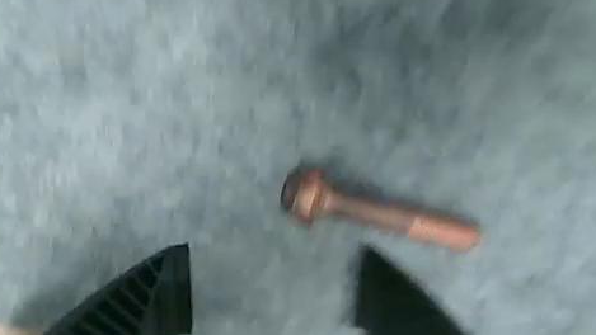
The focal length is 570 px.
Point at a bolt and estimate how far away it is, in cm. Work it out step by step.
Pixel: (379, 213)
Edge pixels: (282, 187), (466, 250)
Size in pixels = √((466 - 282)² + (250 - 187)²) = 194 px
Physical size ≈ 7.2 cm
Distance = focal length · physical size / size in pixels = 570 · 7.2 / 194 = 21.2 cm
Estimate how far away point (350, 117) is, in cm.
19.1
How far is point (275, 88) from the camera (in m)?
0.19
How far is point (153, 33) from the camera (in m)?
0.18
